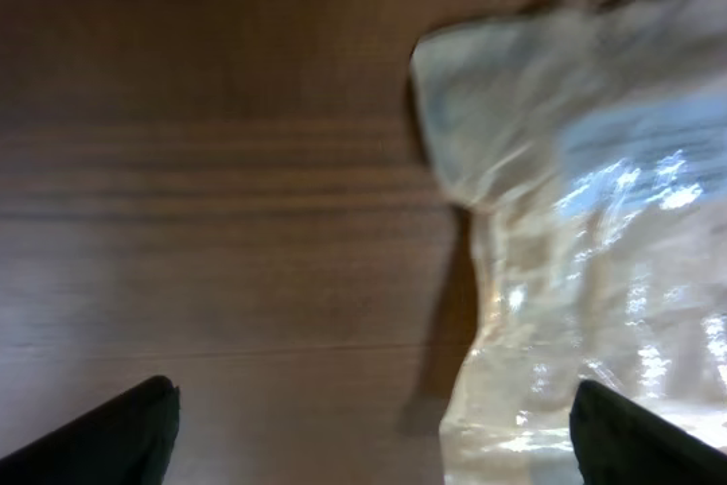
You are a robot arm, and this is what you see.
If this photo were rotated 180 degrees, would the beige crinkled plastic pouch end up left of centre?
Answer: yes
With the picture turned half a revolution, where would the beige crinkled plastic pouch lie relative to the gripper, right or left?
Answer: left
